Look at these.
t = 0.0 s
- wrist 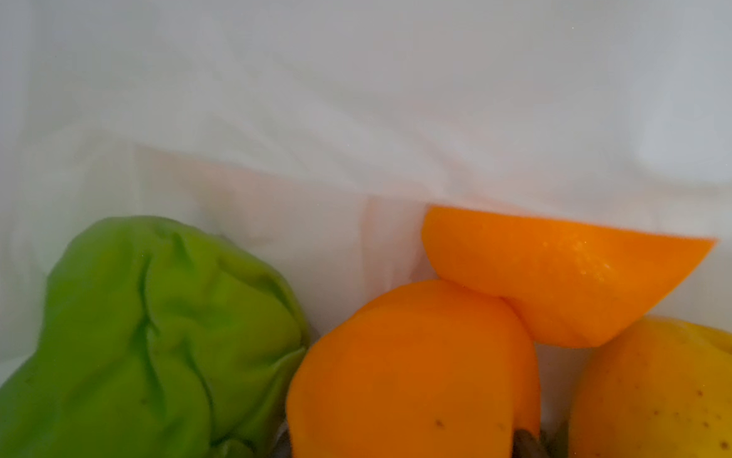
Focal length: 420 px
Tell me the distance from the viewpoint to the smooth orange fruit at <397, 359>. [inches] 3.6
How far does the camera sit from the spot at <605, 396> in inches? 3.9
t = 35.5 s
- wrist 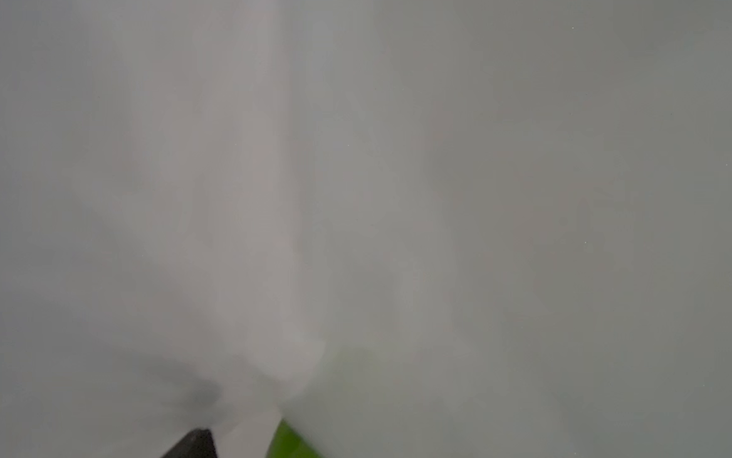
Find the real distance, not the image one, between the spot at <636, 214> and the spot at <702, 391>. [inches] 1.8
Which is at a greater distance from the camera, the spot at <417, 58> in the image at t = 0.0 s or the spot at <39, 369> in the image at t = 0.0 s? spot at <417, 58> in the image at t = 0.0 s
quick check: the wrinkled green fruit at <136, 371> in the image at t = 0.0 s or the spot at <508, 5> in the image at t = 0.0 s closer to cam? wrinkled green fruit at <136, 371> in the image at t = 0.0 s
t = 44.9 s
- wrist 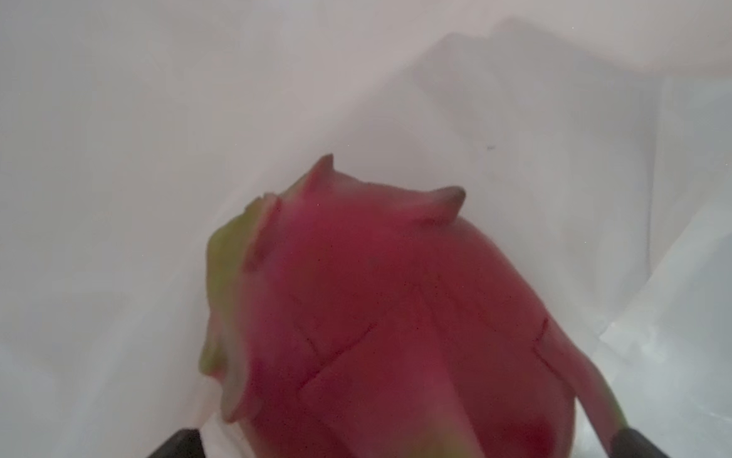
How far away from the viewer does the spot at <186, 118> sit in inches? 6.9
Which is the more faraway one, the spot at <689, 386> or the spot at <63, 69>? spot at <63, 69>
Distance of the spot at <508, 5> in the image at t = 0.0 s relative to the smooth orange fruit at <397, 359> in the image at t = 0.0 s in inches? 5.3
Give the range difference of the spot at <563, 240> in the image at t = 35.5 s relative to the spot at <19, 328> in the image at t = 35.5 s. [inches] -3.0
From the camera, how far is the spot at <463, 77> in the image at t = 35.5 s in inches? 5.0
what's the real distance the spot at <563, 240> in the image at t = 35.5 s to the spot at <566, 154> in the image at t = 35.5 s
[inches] 0.9
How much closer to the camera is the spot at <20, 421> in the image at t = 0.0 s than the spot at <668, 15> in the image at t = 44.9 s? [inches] 2.2
